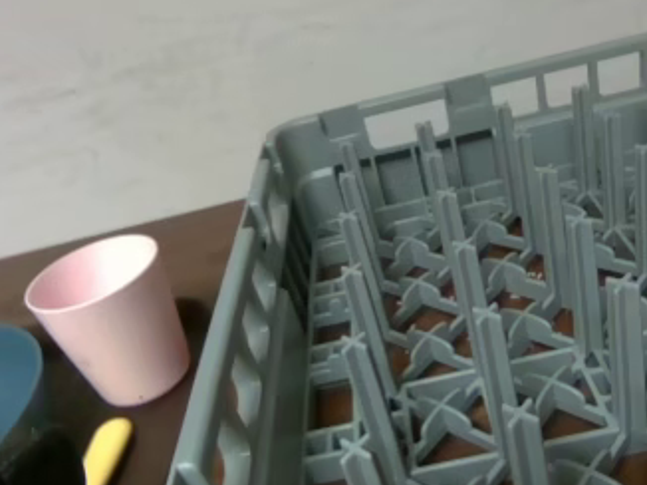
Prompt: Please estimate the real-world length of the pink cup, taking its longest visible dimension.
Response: Roughly 10.2 centimetres

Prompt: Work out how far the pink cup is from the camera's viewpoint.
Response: Roughly 34.7 centimetres

